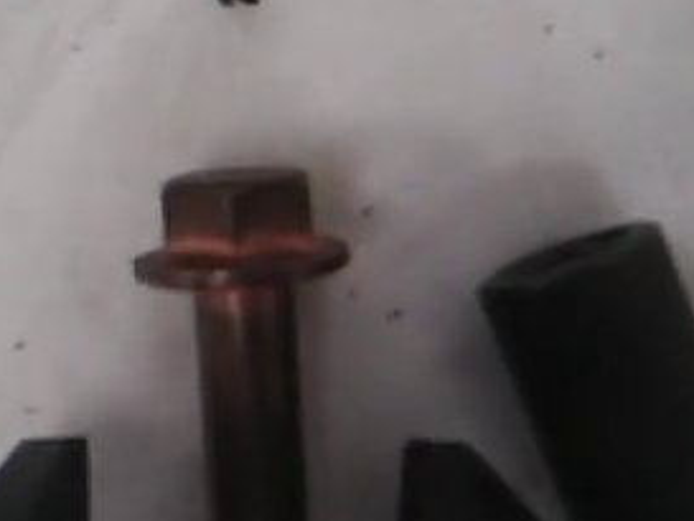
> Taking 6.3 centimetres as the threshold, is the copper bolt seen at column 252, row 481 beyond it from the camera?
Yes.
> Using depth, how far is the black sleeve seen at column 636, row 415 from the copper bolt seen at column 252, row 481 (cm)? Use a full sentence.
The distance from the black sleeve seen at column 636, row 415 to the copper bolt seen at column 252, row 481 is 3 centimetres.
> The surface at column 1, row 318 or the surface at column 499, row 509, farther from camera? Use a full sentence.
Checking the surface at column 1, row 318 against the surface at column 499, row 509, the farther from the camera turns out to be the surface at column 1, row 318.
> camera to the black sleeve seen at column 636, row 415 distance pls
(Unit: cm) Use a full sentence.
The camera sees the black sleeve seen at column 636, row 415 at a depth of 11 centimetres.
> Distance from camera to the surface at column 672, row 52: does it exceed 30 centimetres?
No.
